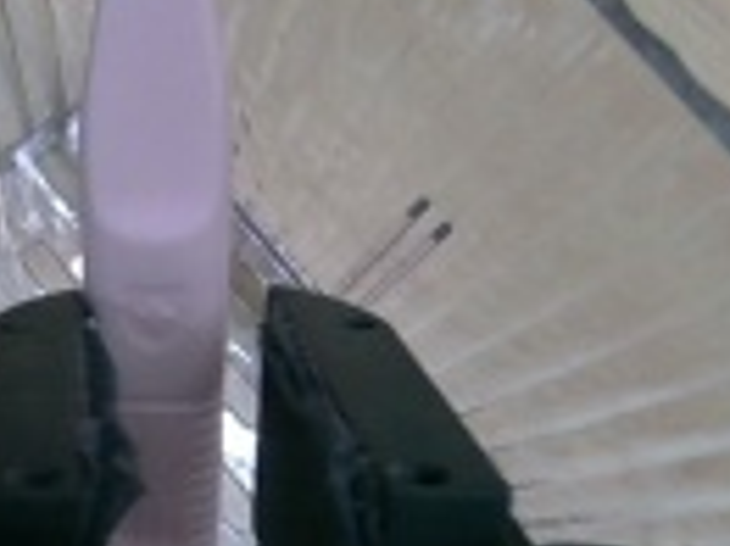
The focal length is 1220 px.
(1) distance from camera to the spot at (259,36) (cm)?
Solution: 18.7
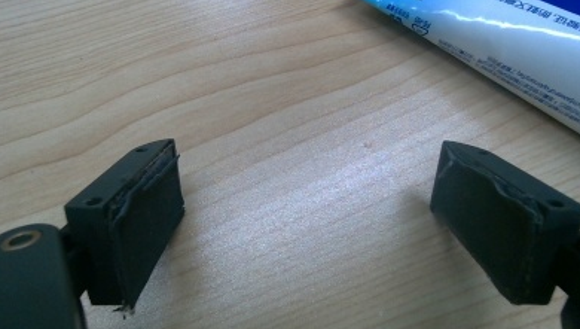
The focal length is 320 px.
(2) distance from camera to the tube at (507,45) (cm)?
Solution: 10.9
